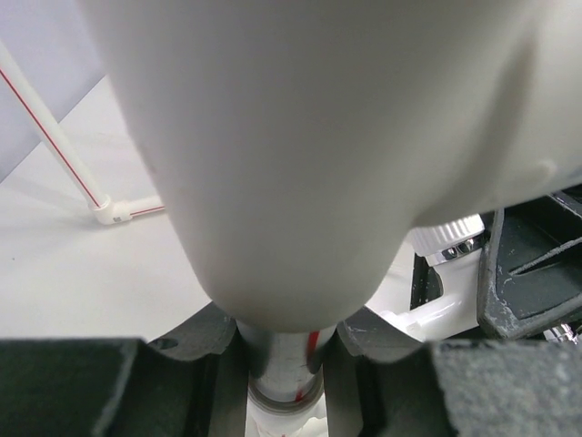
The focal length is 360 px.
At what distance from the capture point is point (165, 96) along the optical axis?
0.155 ft

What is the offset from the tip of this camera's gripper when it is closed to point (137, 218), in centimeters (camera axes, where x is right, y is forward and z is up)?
(-24.0, 39.6, 1.6)

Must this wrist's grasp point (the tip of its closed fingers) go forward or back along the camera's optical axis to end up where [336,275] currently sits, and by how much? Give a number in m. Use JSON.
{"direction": "back", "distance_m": 0.086}

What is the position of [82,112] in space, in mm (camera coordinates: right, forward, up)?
(-405, 671, 201)

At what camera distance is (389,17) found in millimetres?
39

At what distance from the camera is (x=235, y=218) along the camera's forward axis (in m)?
0.06

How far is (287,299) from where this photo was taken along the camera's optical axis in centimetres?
6.6

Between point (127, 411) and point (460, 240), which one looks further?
point (460, 240)

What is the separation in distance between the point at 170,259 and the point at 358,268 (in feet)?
1.60

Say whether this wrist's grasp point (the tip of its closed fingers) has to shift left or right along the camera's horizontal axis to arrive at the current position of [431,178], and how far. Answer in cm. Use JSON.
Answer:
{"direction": "right", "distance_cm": 2.3}

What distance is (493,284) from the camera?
14.8cm

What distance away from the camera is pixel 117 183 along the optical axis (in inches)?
22.89

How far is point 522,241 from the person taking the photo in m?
0.17

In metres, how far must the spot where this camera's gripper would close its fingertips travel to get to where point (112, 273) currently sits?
0.44

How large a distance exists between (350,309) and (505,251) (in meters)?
0.12

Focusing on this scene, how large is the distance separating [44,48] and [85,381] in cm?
82.3

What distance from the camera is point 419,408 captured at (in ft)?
0.10

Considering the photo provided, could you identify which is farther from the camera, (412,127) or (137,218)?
(137,218)

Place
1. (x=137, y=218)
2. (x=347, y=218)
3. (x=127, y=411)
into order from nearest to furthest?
(x=127, y=411) < (x=347, y=218) < (x=137, y=218)

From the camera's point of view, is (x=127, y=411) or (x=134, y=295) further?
(x=134, y=295)

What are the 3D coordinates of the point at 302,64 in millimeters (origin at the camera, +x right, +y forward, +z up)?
(1, 41, 18)

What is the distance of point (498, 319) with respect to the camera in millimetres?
138

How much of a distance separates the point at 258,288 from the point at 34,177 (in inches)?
26.82

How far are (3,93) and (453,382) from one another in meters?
0.79

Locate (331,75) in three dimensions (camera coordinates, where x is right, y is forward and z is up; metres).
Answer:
(0.004, 0.042, 0.017)

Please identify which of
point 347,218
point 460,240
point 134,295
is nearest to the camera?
point 347,218

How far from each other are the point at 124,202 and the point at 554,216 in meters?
0.55
